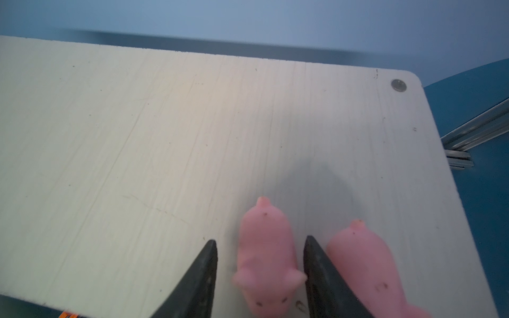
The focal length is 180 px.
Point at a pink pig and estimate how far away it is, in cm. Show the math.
Pixel: (267, 277)
Edges: (237, 267), (295, 249)
Size in the image = sqrt((295 - 237)**2 + (267 - 249)**2) = 61 px
Real size ~ 2.8 cm
Distance from the camera = focal length * real size / size in the image = 180 * 2.8 / 61 = 8.3 cm
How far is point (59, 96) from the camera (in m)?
0.16
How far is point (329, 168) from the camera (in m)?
0.12
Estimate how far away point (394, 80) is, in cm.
15.8
